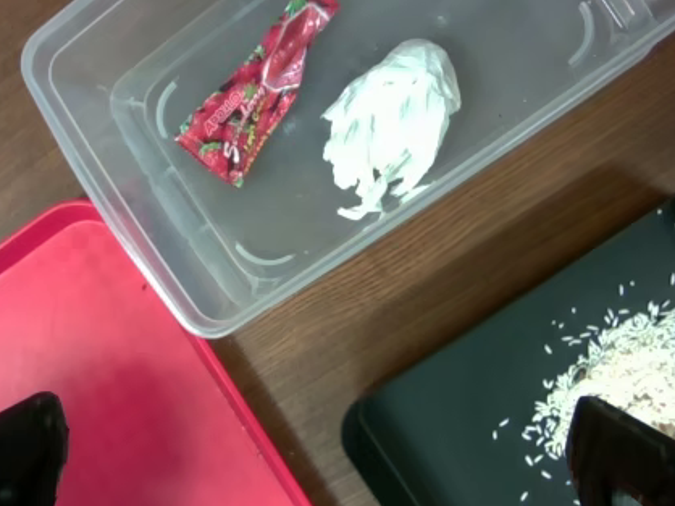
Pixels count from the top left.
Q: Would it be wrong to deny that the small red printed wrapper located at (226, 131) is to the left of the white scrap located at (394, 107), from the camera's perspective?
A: yes
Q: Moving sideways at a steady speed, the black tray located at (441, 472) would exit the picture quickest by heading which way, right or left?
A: right
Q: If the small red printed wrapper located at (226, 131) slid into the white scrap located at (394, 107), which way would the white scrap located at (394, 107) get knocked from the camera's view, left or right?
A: right
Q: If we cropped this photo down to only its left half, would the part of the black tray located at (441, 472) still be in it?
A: no
